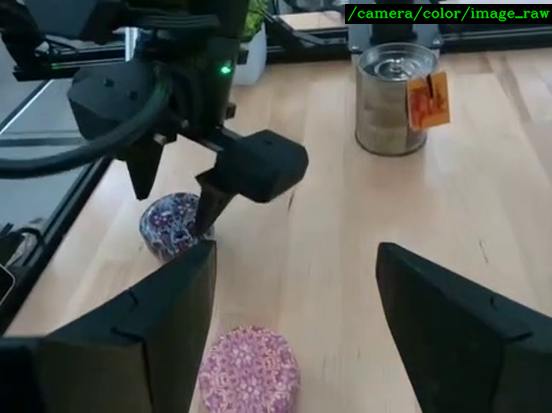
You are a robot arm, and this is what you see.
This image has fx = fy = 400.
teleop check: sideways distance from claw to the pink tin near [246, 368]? 2.2 centimetres to the left.
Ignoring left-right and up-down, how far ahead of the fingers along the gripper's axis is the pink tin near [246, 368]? 9.1 centimetres.
